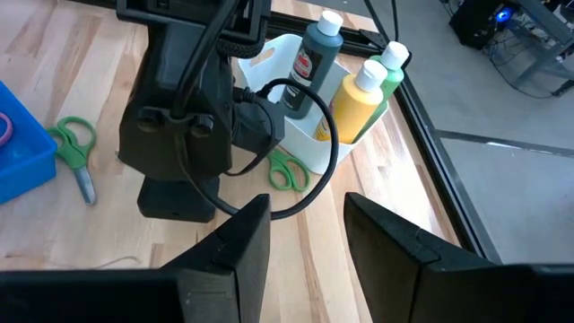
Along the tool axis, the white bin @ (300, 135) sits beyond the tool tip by 11 inches.
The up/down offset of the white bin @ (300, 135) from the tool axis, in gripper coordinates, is 2 inches down.
